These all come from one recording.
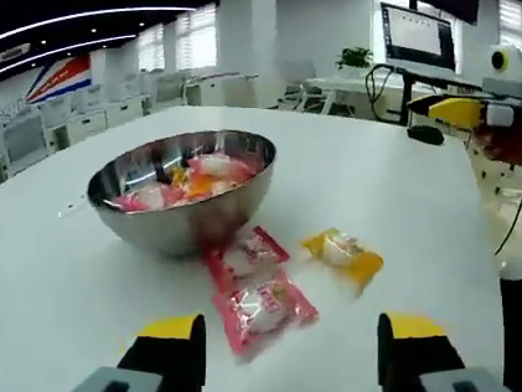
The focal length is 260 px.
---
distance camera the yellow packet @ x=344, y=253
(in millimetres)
About 219 millimetres.

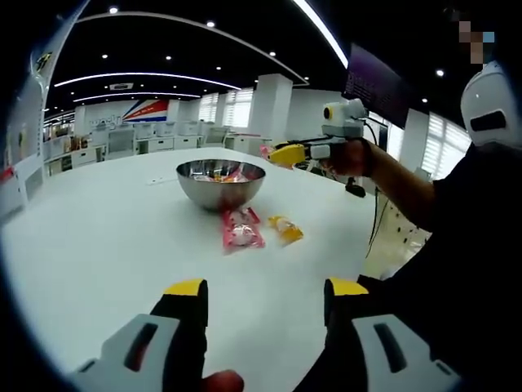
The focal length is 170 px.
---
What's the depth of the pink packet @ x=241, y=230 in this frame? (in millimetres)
About 284 millimetres.

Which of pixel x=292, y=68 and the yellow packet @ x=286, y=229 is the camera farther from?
Pixel x=292, y=68.

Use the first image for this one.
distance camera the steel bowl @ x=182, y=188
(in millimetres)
About 280 millimetres.

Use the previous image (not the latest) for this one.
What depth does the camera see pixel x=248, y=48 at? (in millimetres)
About 3725 millimetres.

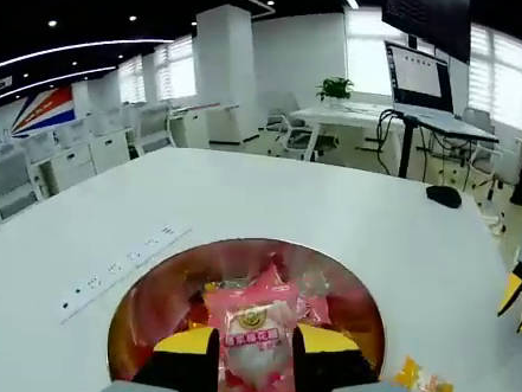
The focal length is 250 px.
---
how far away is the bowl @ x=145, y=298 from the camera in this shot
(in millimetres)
About 187 millimetres.

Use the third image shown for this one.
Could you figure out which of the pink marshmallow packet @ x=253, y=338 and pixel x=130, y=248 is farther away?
Pixel x=130, y=248.

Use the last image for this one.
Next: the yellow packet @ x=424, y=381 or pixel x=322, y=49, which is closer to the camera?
The yellow packet @ x=424, y=381.

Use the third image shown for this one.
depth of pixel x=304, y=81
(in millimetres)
About 4423 millimetres.

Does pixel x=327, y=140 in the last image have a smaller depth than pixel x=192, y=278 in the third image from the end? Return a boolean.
False

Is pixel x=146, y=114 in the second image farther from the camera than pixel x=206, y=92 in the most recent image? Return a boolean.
True

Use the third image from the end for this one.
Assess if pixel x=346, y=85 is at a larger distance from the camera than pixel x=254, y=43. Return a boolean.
False

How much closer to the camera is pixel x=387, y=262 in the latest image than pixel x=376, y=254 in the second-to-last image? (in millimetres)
1245 millimetres.

